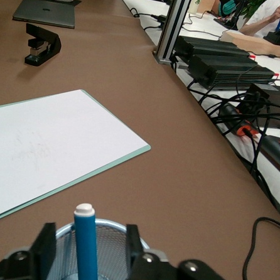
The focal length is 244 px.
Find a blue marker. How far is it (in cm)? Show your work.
Location: (86, 255)
Opposite edges: (76, 252), (97, 250)
Size in the image = sqrt((97 - 76)^2 + (252 - 250)^2) = 21 px
Physical size: about 1.3 cm
Depth = focal length * physical size / size in the image = 244 * 1.3 / 21 = 15.1 cm
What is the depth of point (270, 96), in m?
0.538
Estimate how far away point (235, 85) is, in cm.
71.6
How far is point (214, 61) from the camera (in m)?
0.717
